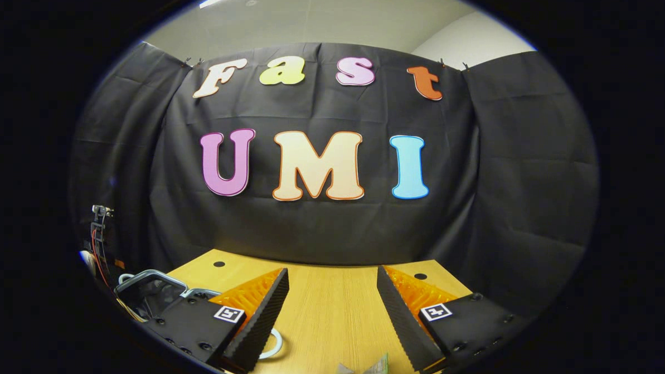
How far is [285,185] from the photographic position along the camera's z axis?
2.239 ft

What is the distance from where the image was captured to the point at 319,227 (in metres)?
0.709

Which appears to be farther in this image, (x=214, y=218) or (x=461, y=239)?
(x=461, y=239)

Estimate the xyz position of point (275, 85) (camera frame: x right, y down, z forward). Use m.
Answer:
(-0.267, -0.544, 0.673)

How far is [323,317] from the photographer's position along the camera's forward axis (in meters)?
0.392

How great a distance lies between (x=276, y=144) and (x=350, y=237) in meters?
0.533

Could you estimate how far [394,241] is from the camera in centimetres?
72.8

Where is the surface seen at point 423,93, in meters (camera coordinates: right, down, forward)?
(0.466, -0.544, 0.702)

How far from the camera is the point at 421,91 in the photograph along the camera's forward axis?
0.701 metres

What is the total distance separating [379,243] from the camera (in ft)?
2.385

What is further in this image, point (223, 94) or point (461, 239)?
point (461, 239)

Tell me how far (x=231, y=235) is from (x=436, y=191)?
96.9cm

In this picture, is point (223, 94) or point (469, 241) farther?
point (469, 241)

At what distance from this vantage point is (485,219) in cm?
65.7

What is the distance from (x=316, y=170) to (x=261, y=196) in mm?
256

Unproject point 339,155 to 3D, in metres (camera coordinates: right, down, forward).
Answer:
(0.027, -0.144, 0.696)

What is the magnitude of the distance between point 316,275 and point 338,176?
1.543 ft

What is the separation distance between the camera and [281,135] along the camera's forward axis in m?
0.675

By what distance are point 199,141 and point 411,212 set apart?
41.52 inches

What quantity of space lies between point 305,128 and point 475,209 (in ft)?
3.218

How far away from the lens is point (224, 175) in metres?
0.665
